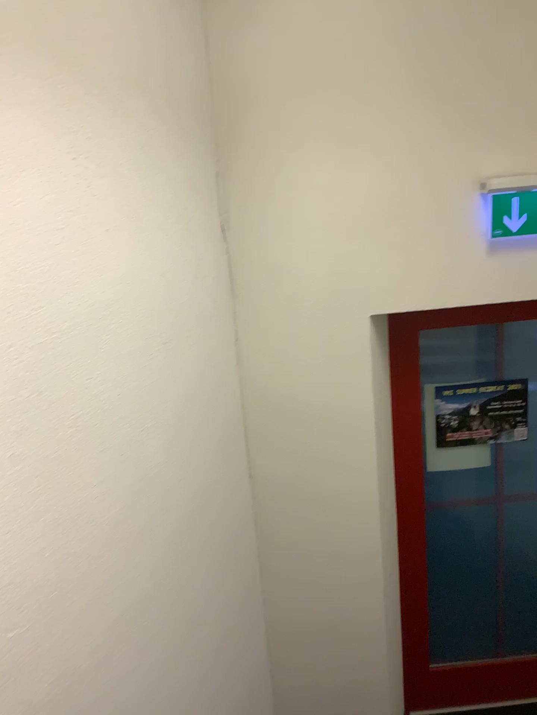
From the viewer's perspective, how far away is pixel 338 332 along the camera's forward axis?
7.36ft

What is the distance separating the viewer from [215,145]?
208 cm

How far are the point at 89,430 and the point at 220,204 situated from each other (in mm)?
1023

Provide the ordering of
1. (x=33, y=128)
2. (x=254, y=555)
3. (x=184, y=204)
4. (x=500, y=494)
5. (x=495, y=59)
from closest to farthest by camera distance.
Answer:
(x=33, y=128) → (x=184, y=204) → (x=495, y=59) → (x=254, y=555) → (x=500, y=494)

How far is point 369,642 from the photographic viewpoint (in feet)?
8.32

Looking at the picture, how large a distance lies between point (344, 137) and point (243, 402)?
1041 mm

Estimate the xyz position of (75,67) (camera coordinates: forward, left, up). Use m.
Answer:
(1.40, 0.45, 0.67)

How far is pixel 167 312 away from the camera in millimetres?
1818

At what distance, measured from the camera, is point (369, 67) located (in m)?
2.05

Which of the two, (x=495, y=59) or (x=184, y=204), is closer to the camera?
(x=184, y=204)

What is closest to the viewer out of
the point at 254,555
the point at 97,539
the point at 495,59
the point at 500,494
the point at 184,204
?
the point at 97,539

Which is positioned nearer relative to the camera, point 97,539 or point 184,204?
point 97,539

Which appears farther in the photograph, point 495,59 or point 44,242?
point 495,59

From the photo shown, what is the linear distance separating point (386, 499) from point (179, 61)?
6.51 ft

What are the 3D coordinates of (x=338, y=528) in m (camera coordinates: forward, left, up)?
(2.40, -0.29, -0.72)

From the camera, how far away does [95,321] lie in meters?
1.48

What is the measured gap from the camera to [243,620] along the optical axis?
7.64 feet

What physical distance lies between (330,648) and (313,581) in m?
0.32

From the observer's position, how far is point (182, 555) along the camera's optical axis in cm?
188

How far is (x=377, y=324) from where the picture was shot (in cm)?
246

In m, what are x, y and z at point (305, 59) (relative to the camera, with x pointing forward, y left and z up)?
(2.04, -0.13, 1.00)

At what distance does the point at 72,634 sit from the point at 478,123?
2031mm

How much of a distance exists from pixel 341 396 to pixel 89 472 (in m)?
1.11
